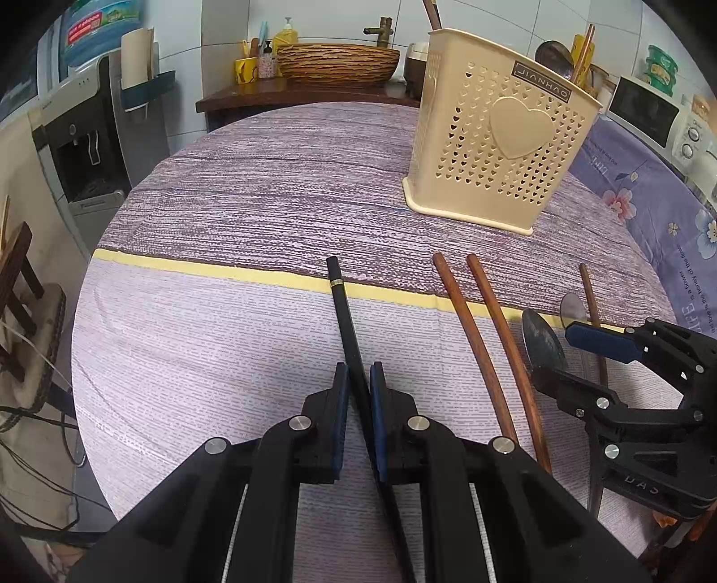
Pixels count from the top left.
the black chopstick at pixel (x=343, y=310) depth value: 14.9 cm.
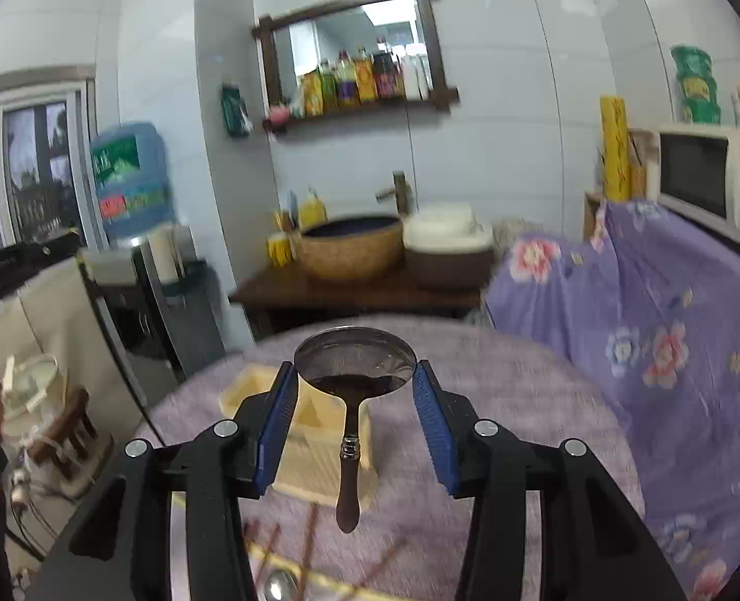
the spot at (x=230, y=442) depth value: 6.8 cm.
